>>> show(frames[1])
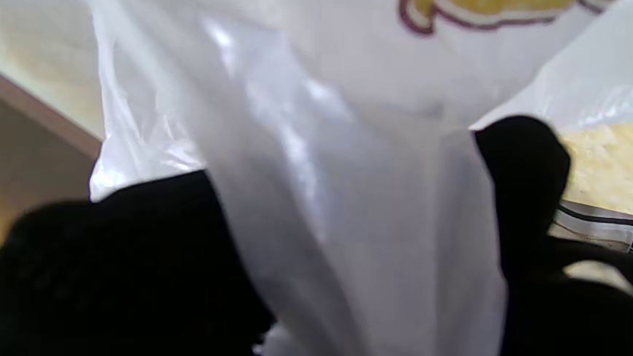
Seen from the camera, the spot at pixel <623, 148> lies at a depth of 39 centimeters.
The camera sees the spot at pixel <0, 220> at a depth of 36 centimeters.
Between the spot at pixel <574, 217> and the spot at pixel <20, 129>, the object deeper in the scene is the spot at pixel <574, 217>.
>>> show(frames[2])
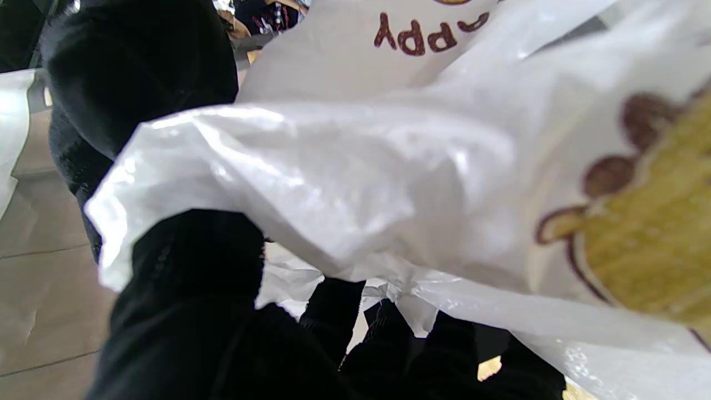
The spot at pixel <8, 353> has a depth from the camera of 48 centimeters.
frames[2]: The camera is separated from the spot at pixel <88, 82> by 10 centimeters.
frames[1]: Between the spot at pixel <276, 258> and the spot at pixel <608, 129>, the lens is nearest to the spot at pixel <276, 258>.
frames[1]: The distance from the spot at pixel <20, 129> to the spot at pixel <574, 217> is 67 centimeters.
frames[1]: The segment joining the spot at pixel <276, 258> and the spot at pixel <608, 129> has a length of 43 centimeters.
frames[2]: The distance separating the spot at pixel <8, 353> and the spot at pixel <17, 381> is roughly 6 centimeters.
